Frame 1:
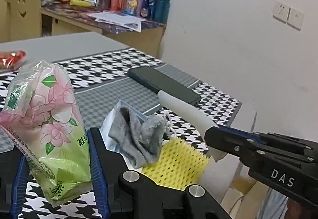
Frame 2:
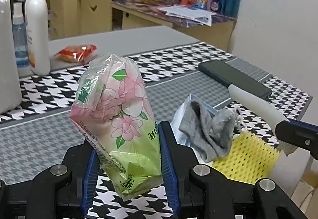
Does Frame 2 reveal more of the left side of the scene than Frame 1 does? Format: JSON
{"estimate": "yes"}
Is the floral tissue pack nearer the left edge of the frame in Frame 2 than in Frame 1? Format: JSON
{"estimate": "no"}
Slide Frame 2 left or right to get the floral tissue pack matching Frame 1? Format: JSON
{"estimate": "left"}
